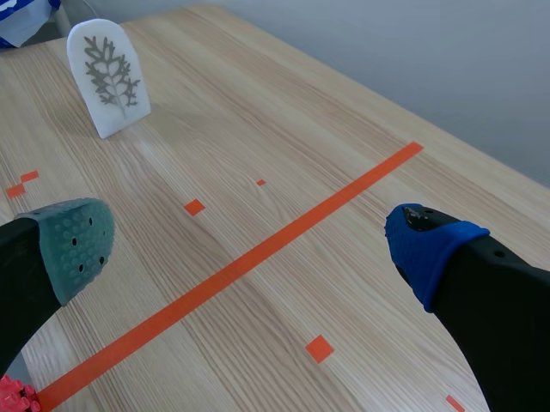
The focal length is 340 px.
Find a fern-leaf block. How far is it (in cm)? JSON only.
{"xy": [108, 75], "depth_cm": 44.6}
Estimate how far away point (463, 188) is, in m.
0.44
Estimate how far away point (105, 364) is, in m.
0.29
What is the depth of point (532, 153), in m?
0.80
